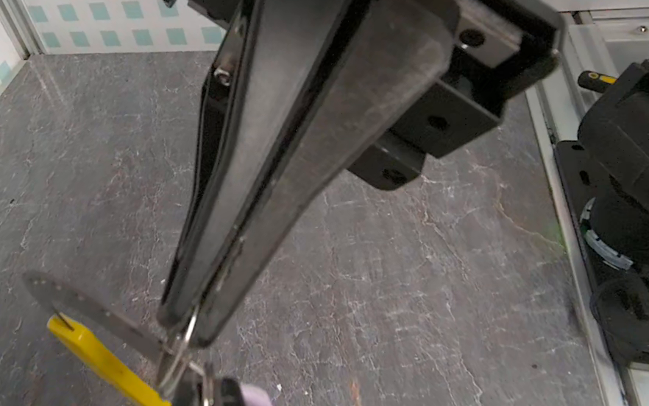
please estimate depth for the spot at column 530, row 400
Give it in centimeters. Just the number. 40.8
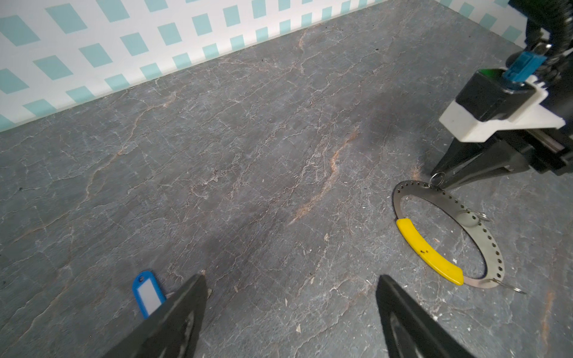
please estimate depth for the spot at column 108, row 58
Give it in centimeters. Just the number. 34.1
